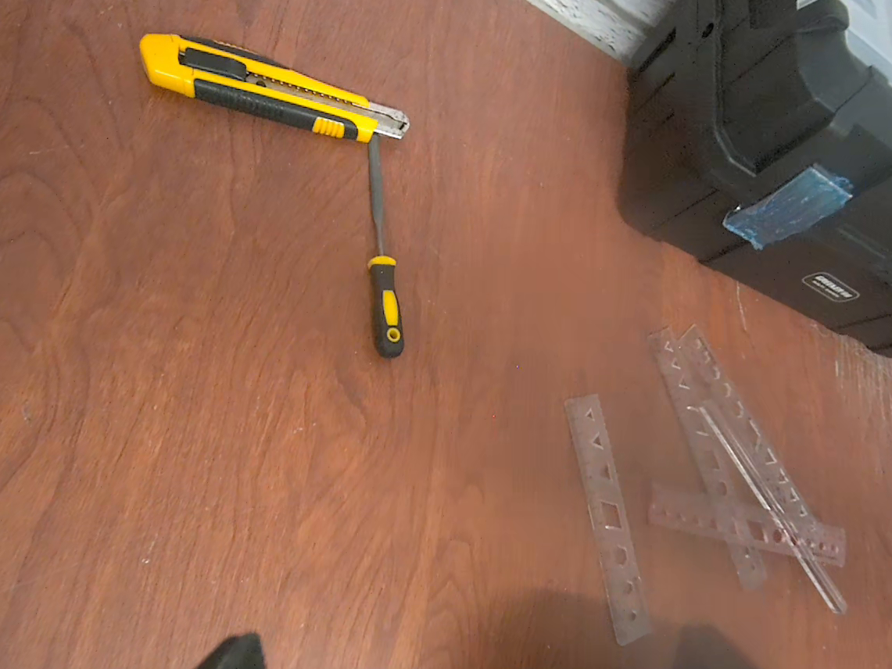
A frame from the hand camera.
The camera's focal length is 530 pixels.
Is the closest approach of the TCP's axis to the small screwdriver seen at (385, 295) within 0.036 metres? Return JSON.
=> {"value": false}
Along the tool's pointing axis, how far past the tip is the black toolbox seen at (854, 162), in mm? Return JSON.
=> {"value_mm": 311}
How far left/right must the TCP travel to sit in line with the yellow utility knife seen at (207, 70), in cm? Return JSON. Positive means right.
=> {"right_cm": -16}
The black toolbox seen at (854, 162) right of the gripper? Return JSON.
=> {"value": true}
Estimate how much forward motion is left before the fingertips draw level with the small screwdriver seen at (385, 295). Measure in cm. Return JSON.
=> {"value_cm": 24}
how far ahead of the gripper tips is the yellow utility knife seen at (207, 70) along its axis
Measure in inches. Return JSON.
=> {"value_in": 11}
